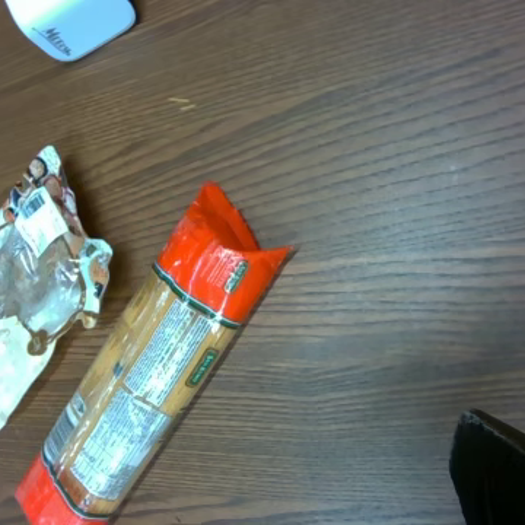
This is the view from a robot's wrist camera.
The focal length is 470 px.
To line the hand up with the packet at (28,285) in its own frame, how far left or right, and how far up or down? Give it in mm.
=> 164 millimetres to the left and 114 millimetres down
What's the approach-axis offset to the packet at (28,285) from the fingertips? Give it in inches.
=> approximately 11.1 inches
